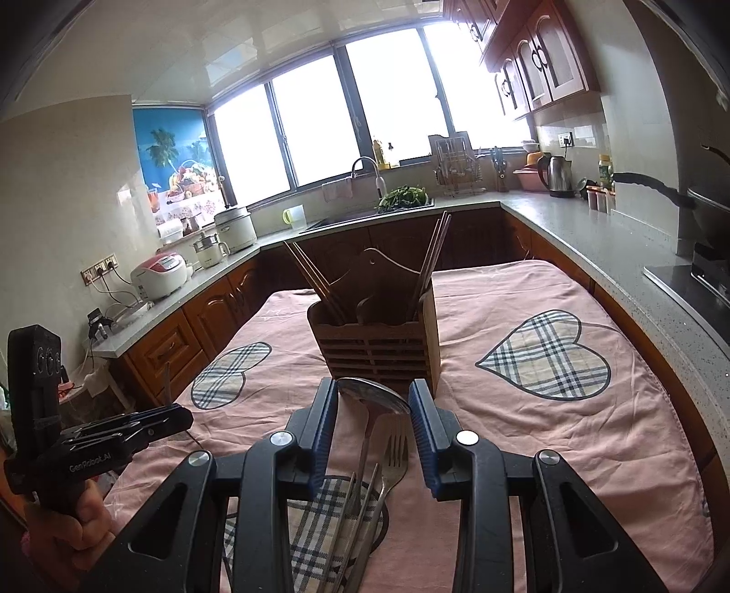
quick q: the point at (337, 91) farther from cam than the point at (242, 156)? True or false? false
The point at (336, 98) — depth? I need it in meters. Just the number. 1.74
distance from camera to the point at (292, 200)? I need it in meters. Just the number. 2.04
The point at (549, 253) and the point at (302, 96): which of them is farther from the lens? point at (302, 96)
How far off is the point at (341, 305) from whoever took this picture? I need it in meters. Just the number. 0.38
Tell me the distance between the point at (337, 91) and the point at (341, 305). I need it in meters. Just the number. 2.20
